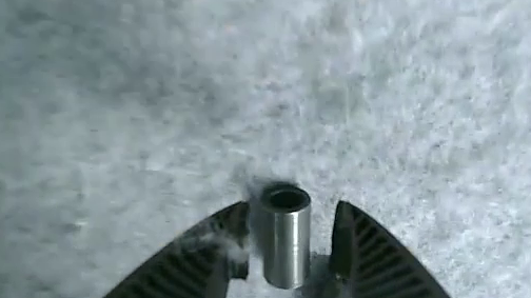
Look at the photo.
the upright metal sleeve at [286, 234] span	4 centimetres
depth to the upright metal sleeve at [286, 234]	17 centimetres
